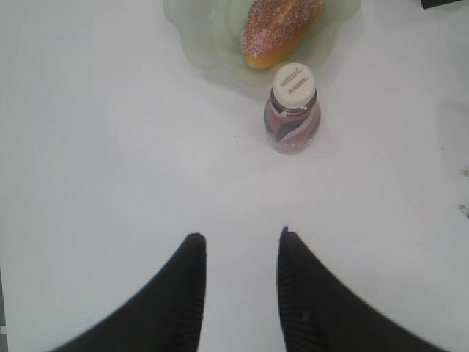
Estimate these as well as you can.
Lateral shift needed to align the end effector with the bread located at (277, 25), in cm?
Right by 4.1 cm

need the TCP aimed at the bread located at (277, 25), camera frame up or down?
Up

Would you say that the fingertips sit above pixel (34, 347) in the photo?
Yes

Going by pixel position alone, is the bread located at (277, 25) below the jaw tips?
No

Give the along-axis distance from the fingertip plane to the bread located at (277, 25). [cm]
About 31.1 cm

